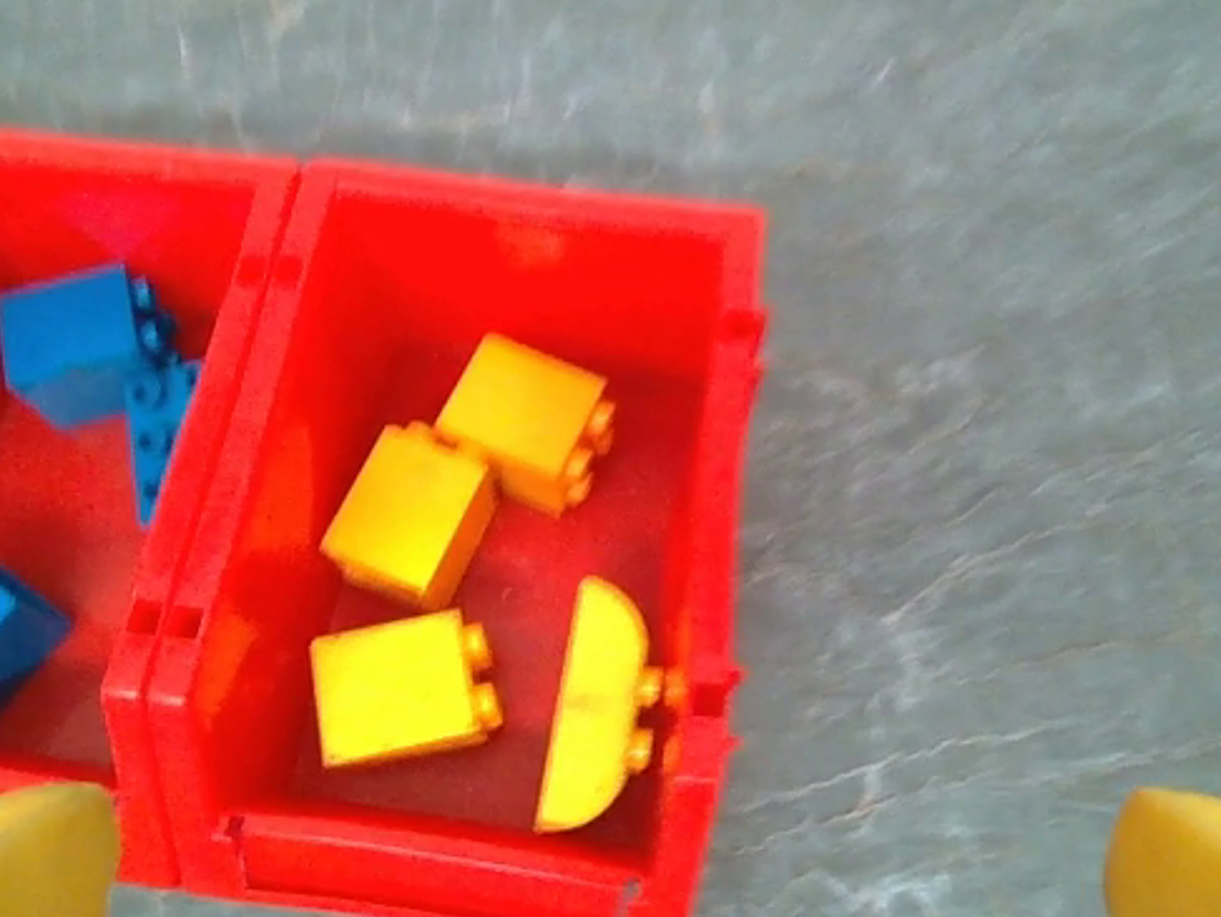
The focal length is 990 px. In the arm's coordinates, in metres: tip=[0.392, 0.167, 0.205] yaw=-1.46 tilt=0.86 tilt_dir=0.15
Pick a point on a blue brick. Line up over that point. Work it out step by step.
Blue brick: at (86, 330)
Going straight down, the gripper lands at: (639, 862)
Gap right in the picture ≈ -0.161 m
Gap up in the picture ≈ 0.145 m
Picture right, in the arm's axes = (cos(yaw), sin(yaw)) = (cos(-1.46), sin(-1.46)) = (0.111, -0.994)
Picture up, in the arm's axes = (-sin(yaw), cos(yaw)) = (0.994, 0.111)
Move = gap right × picture right + gap up × picture up = -0.161 × (0.111, -0.994) + 0.145 × (0.994, 0.111) = (0.126, 0.176) m
New position = tip + move = (0.392, 0.167) + (0.126, 0.176) = (0.518, 0.343) m
Length of the move = √(0.126² + 0.176²) = 0.216 m
Already lined up (within 0.02 m)? 0.216 ≥ 0.02, so no
